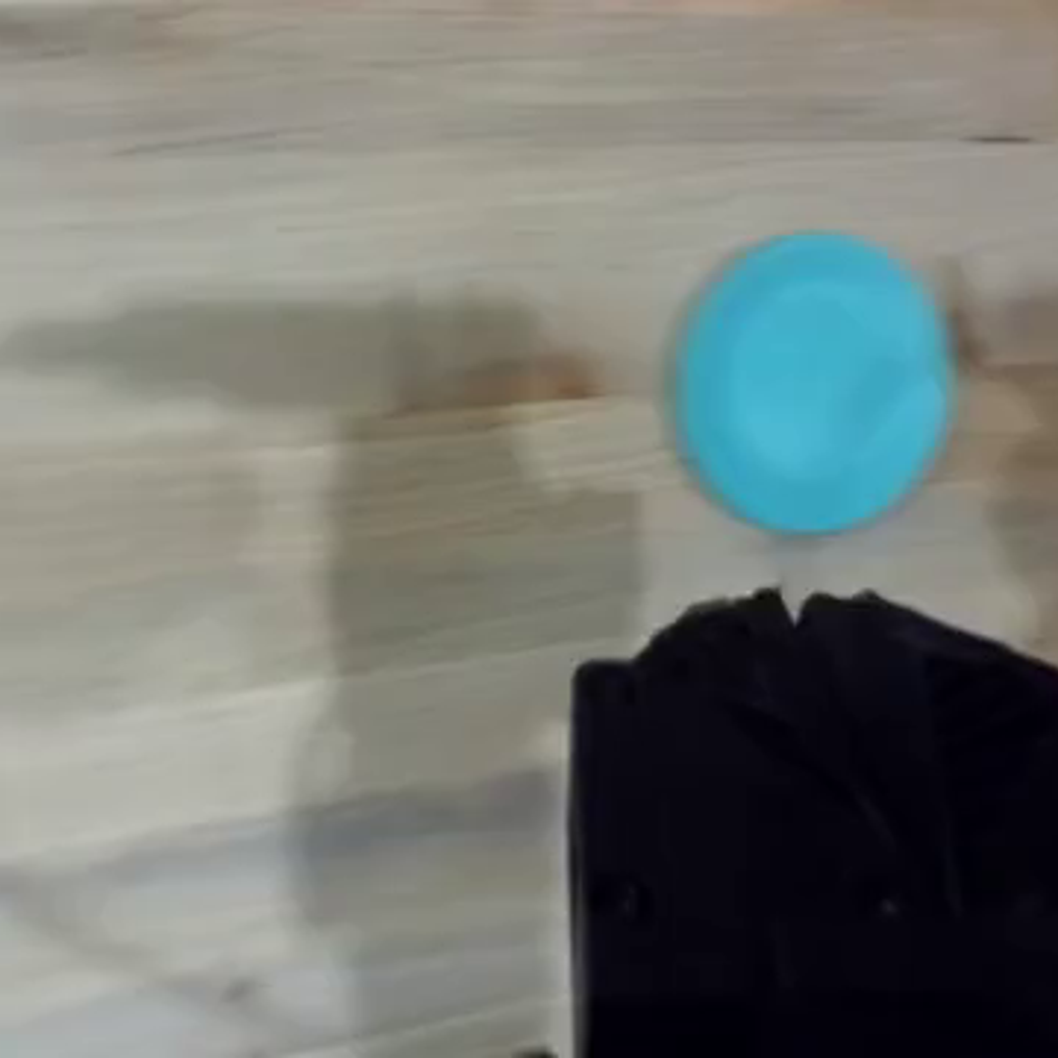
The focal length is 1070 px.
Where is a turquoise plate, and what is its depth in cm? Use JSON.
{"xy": [812, 383], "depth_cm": 41.9}
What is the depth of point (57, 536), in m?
0.360
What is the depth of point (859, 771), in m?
0.145
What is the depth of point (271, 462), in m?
0.375
